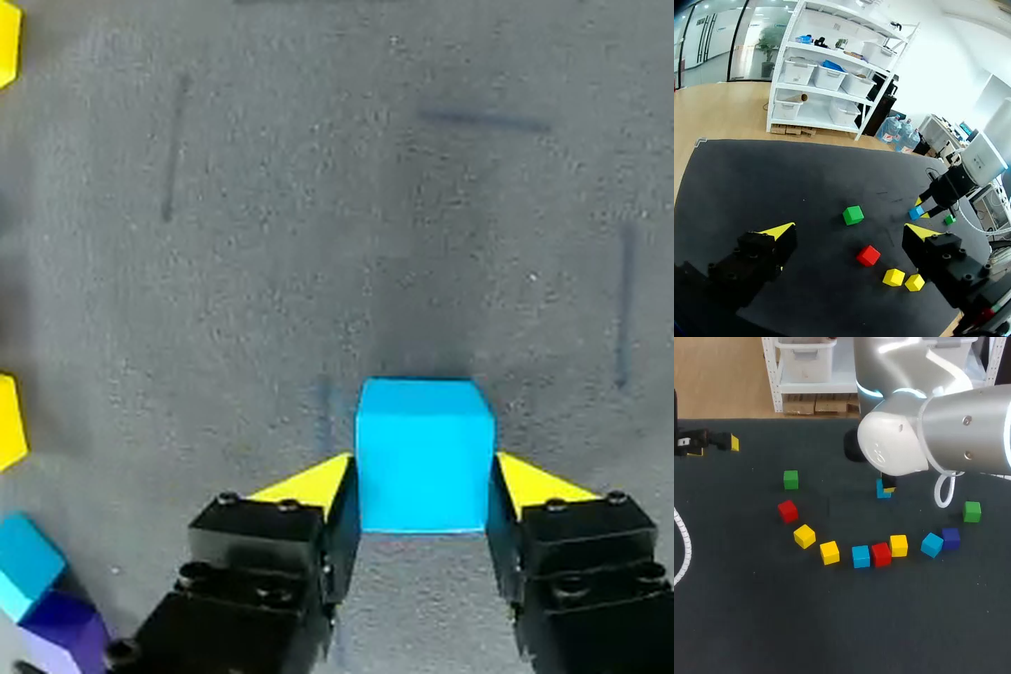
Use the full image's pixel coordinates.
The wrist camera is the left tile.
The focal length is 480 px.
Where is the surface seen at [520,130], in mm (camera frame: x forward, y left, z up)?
(110, -47, 54)

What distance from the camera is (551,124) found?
108 millimetres

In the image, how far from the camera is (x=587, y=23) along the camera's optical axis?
0.100m

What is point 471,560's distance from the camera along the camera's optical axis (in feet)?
0.441

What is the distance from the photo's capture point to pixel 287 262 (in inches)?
4.90

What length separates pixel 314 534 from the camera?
0.072 metres

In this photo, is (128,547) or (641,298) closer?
(641,298)

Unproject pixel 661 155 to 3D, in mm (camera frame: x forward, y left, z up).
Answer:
(104, -91, 51)

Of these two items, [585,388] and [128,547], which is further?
[128,547]

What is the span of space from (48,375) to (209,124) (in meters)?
0.100

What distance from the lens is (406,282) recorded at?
121 mm

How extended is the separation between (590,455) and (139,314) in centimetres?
13.9

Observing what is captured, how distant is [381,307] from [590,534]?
3.05 inches

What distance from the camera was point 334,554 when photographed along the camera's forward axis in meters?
0.081

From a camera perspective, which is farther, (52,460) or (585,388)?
(52,460)

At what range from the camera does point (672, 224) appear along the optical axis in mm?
107

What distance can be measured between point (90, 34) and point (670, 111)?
189 mm
